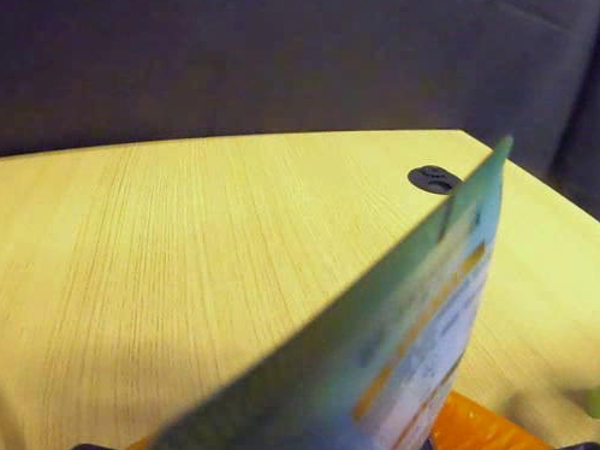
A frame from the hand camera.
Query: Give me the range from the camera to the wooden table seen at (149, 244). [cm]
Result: 25.5 centimeters.
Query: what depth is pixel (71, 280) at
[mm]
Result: 217 millimeters.
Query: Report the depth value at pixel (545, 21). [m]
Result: 0.361 meters.
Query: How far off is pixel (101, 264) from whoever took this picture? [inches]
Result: 9.2 inches.
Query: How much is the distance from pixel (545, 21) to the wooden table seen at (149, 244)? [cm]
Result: 54.0 centimeters.
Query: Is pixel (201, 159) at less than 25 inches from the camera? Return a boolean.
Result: True
